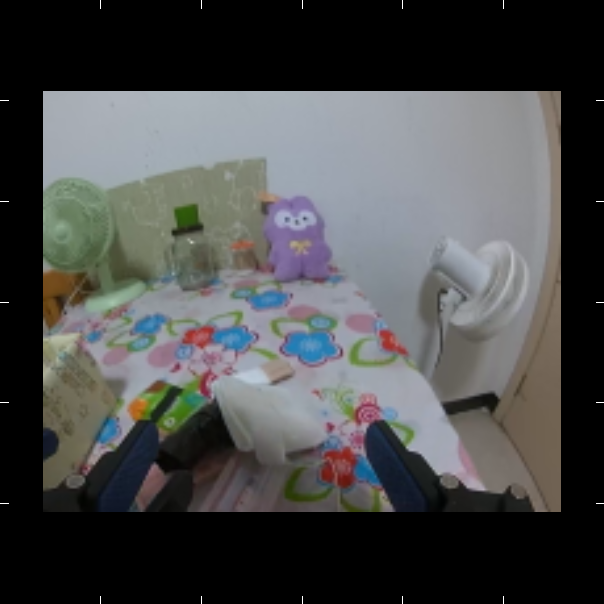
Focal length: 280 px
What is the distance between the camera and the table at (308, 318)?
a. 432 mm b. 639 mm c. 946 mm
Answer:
a.
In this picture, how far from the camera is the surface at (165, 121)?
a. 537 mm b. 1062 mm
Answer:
a.
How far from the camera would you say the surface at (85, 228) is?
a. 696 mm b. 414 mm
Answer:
b.
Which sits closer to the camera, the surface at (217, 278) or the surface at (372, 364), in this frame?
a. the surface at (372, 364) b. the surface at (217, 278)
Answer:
a.
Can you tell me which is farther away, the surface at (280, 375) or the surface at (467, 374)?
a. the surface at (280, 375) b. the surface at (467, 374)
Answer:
b.
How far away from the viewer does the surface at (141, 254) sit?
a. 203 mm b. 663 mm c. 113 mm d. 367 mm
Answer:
b.
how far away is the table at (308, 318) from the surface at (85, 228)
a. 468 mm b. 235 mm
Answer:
a.
